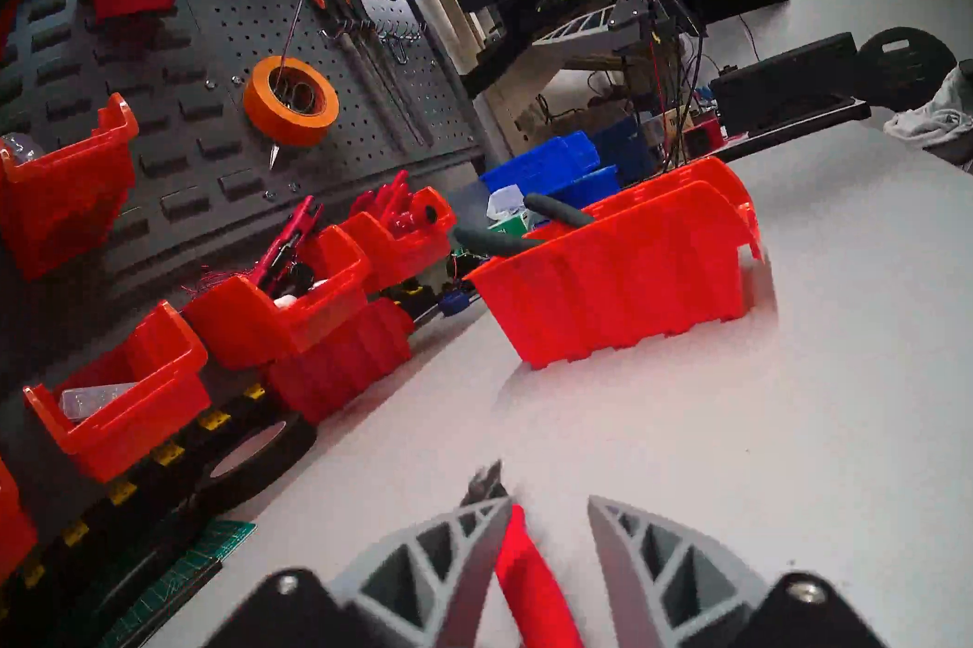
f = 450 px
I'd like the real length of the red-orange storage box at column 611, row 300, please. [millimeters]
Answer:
150 millimeters
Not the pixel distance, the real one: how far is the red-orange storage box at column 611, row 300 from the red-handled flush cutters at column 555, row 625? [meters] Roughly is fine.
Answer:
0.18 meters
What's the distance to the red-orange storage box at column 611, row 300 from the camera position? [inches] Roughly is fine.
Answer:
10 inches
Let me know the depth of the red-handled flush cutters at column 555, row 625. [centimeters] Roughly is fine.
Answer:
11 centimeters
